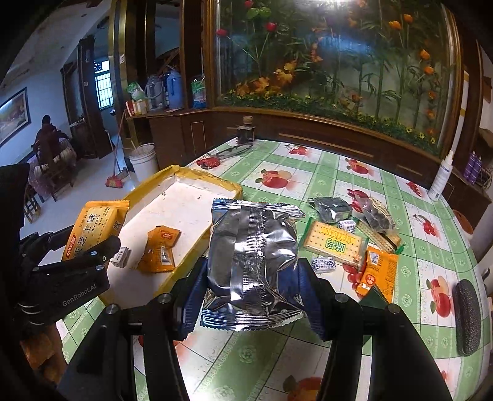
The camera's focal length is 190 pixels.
With two side-by-side cameras at this spot, which would have the bigger pixel offset between views: the crinkled silver foil snack pouch or the orange snack packet at (380,269)?
Answer: the crinkled silver foil snack pouch
Suppose a radar at the camera lens pinged once. Would the echo off the crinkled silver foil snack pouch arrive after the echo off the orange snack packet at (380,269)?
Answer: no
After rotating this photo by 180 degrees, is the crinkled silver foil snack pouch to the right or left of the orange cracker pack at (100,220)?
Answer: left
Suppose each object is pasted where the other one was. Is the orange cracker pack now to the right or left of the orange snack packet at (380,269)?
Answer: right
To guide a person at the camera from the crinkled silver foil snack pouch to the orange snack packet at (380,269), do I say go right or left?
Answer: right
